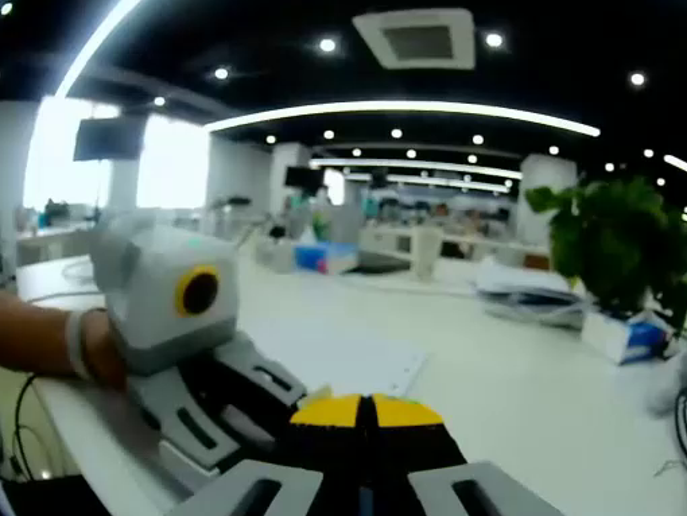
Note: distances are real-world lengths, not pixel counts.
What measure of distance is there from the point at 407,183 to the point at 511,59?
338.7 centimetres

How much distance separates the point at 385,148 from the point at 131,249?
19.589 feet

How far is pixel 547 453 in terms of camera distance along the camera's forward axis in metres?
0.127

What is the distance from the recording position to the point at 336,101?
160.54 inches

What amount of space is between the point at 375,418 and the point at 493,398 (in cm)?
17.8

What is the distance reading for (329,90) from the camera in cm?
382.5

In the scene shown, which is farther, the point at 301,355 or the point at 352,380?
the point at 301,355

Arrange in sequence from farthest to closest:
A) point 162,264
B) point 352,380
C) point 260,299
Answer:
1. point 260,299
2. point 352,380
3. point 162,264

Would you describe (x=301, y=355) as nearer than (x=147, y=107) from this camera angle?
Yes

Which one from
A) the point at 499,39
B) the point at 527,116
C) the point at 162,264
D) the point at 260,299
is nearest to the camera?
the point at 162,264

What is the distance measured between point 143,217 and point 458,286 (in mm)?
651

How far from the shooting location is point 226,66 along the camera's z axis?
2990 millimetres

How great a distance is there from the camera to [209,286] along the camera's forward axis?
0.131m

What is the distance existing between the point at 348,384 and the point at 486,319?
0.290 m

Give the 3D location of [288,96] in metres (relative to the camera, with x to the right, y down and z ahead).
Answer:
(-0.912, -2.609, 4.053)

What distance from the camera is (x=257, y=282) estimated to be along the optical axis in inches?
22.14

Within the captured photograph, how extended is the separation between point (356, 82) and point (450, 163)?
2.633 metres

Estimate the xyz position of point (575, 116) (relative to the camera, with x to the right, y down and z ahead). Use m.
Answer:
(3.302, -2.101, 2.729)

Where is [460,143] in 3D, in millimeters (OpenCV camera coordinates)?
(2254, -2273, 4983)

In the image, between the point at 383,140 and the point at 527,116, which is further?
the point at 383,140

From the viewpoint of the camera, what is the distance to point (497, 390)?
0.219m

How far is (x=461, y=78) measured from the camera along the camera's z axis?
2.915 meters

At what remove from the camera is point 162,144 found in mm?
3889
